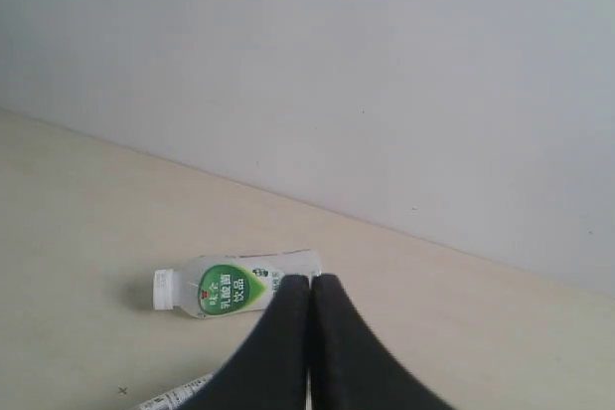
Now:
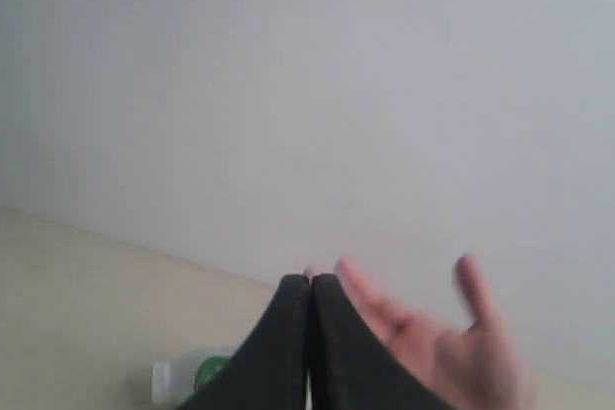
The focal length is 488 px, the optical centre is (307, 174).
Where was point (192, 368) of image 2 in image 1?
[194, 277]
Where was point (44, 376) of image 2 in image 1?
[40, 282]
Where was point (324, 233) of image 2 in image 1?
[334, 137]
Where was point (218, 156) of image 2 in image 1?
[216, 50]
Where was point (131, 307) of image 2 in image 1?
[130, 211]
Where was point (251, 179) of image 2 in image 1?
[254, 77]
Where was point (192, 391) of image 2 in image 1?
[195, 299]
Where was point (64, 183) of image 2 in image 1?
[51, 80]
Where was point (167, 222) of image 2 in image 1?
[164, 123]
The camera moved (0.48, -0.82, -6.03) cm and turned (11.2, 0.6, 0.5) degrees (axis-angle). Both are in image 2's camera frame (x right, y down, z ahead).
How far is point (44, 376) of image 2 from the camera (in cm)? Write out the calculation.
In image 1: (40, 282)
Lens distortion: small
Corrected for the turn = (40, 282) rotated by (-11.2, -0.6, -0.5) degrees = (17, 392)
Disparity in x = 17 - 44 = -27 px
Pixels from centre = 17 - 307 = -290 px
Depth = (focal length * move right - pixels from centre * move ahead) / disparity = (488 * 0.48 - (-290) * (-6.03)) / (-27) = (234.24 - 1748.7) / (-27) = -1514.46 / (-27) = 56.1 cm
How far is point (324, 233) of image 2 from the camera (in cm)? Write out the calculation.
In image 1: (334, 137)
Lens distortion: small
Corrected for the turn = (334, 137) rotated by (-11.2, -0.6, -0.5) degrees = (329, 233)
Disparity in x = 329 - 324 = 5 px, too small to triangulate
Depth: about 75.0 cm
